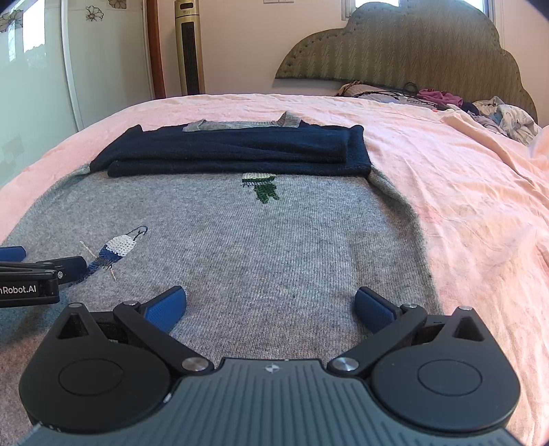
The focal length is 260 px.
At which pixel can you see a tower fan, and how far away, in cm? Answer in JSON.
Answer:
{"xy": [189, 48], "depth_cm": 98.0}

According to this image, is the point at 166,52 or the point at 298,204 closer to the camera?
the point at 298,204

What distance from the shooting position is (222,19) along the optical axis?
1.027 meters

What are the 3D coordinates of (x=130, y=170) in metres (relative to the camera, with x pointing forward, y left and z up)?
(0.258, 0.162, 0.069)

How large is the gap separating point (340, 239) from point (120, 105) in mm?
1317

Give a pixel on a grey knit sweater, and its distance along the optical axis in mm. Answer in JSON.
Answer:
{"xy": [275, 247], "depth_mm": 168}

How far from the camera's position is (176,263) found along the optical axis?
15.7 cm

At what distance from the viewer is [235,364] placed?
57mm

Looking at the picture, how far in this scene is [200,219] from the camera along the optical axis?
0.192 meters

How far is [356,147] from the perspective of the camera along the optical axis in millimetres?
271

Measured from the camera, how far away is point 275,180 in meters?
0.239

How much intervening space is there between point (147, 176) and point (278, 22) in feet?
4.305

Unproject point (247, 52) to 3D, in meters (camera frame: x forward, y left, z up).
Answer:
(1.148, 0.131, 0.969)

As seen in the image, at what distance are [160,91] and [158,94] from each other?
0.025 m

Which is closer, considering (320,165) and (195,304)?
(195,304)

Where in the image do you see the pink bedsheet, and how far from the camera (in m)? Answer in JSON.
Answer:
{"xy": [463, 192], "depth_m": 0.221}

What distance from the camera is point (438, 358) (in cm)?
5.1

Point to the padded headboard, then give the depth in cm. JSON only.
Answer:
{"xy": [412, 45], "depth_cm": 97.2}

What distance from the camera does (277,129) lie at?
0.322 metres

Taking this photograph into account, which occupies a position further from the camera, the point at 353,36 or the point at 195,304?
the point at 353,36

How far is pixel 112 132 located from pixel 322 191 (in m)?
0.476
